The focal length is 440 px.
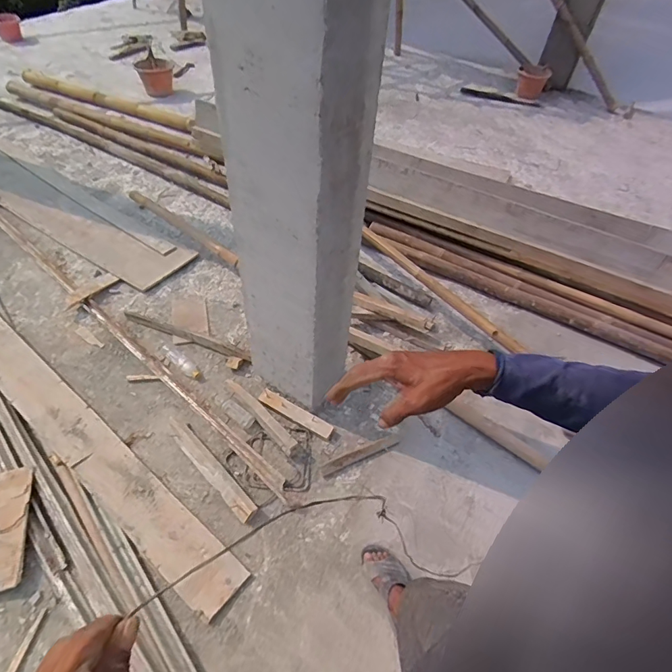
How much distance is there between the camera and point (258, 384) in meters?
1.783

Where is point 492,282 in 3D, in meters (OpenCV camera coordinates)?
(0.827, -0.281, 2.316)

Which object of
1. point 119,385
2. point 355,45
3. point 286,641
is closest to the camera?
point 355,45

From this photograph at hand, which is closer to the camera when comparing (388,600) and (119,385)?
(388,600)

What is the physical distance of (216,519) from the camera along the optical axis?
1442 millimetres

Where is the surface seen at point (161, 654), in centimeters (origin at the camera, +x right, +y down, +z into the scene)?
(-46.7, 85.0, 117.7)

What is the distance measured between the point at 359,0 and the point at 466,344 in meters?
1.581

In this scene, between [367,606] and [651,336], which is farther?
[651,336]

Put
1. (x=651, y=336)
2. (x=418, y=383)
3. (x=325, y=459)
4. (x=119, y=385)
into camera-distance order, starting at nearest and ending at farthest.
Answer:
(x=418, y=383) → (x=325, y=459) → (x=119, y=385) → (x=651, y=336)

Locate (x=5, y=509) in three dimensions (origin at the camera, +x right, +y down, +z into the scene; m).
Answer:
(-1.029, 0.541, 1.373)

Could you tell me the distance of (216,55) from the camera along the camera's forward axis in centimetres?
89.8

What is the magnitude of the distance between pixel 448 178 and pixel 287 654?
2161mm

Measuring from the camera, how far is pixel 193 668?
1181mm

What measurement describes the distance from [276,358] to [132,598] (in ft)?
2.709

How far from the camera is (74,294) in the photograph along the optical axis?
209.6 cm

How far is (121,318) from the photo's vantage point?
1.974 m

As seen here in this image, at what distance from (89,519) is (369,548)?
90.0cm

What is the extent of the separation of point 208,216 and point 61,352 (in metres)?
1.167

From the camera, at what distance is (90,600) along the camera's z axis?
125.5cm

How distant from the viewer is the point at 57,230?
8.026ft

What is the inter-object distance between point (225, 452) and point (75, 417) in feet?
1.887

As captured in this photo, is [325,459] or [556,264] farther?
[556,264]

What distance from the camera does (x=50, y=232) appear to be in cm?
243.2
